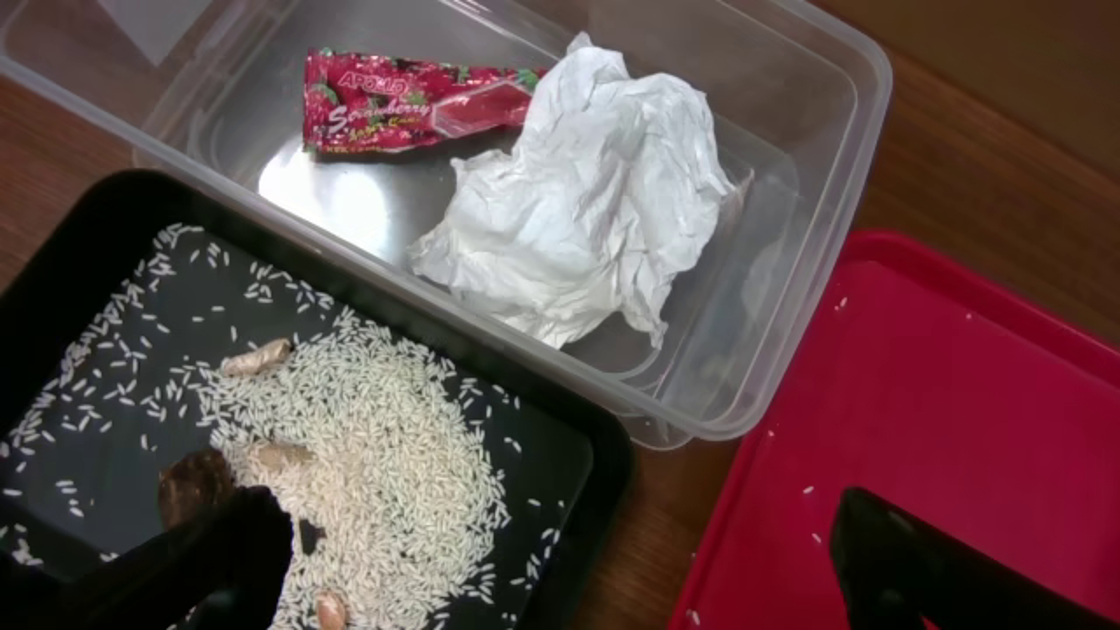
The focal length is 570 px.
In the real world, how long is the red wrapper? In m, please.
0.113 m

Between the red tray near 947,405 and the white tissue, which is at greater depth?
the red tray

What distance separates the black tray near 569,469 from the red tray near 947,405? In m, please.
0.220 m

